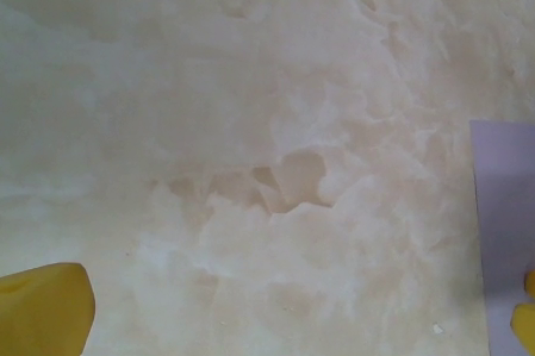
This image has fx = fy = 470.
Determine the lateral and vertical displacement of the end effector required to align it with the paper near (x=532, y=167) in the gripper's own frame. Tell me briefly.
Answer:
You'd move 15.8 centimetres right and 11.6 centimetres down.
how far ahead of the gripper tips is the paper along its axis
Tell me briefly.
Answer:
That'd be 23.6 centimetres.
